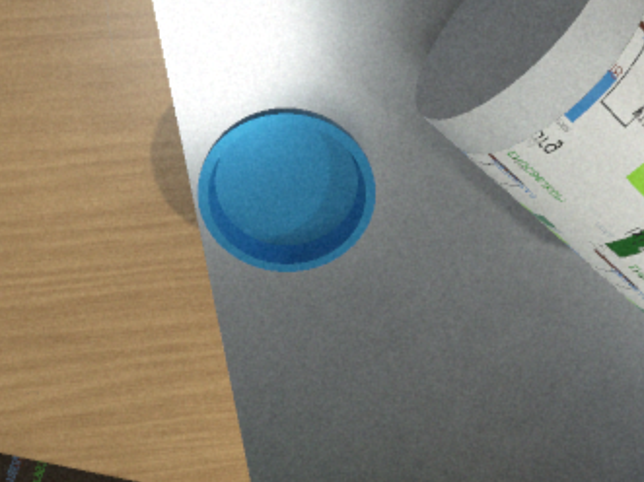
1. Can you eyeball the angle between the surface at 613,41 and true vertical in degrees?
65
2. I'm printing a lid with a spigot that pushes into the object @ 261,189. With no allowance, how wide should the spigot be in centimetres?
5.1
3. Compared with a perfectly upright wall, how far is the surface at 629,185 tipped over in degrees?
79
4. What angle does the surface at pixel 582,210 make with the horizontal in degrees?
36
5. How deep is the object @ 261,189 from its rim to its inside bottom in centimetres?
0.9
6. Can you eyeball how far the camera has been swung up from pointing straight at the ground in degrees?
32
